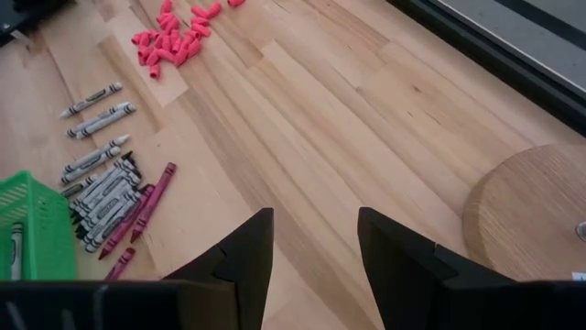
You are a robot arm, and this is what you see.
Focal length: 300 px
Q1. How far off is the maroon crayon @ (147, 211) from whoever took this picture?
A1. about 31.3 cm

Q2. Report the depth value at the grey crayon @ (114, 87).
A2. about 39.0 cm

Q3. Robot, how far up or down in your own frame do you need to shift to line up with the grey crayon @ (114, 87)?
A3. 1.7 cm up

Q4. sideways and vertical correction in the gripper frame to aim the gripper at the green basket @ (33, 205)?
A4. 26.0 cm left, then 8.0 cm down

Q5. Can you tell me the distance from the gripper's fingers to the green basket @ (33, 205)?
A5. about 31.5 cm

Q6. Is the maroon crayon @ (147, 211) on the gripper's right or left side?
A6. left

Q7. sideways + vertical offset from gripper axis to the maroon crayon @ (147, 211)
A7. 16.1 cm left, then 9.8 cm down

